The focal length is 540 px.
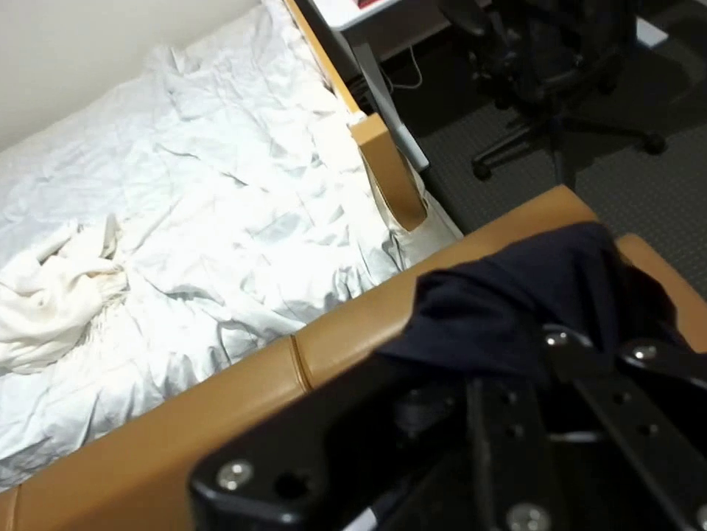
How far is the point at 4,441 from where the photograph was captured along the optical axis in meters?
1.469

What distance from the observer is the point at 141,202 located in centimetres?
184.7

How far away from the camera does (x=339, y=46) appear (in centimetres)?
209.9

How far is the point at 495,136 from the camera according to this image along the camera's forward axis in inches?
105.25

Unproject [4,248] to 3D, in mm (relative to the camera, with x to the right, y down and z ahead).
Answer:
(-1219, -58, 2016)

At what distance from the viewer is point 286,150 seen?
1611 millimetres

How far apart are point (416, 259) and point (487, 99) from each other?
1.877m

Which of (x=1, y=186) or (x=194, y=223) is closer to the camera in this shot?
(x=194, y=223)

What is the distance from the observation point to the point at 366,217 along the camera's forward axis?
1.260 m

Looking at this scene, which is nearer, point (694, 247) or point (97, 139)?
point (694, 247)

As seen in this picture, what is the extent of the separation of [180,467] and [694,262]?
1.642 meters

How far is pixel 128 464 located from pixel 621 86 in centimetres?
228.4

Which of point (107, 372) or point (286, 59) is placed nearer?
point (107, 372)

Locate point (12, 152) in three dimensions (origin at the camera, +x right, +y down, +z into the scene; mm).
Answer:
(-1452, -485, 2451)

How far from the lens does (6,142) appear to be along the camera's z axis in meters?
2.470

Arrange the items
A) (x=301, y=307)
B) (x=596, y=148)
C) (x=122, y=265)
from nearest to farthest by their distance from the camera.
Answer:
(x=301, y=307), (x=122, y=265), (x=596, y=148)

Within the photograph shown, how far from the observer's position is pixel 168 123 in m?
2.065

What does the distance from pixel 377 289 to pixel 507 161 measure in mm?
1729

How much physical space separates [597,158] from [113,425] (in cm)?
192.4

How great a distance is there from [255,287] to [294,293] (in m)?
0.114

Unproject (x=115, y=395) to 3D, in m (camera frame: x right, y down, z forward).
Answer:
(-0.600, 0.331, 1.433)

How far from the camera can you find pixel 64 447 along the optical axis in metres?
1.451

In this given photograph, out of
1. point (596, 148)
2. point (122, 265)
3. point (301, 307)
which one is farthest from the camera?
point (596, 148)
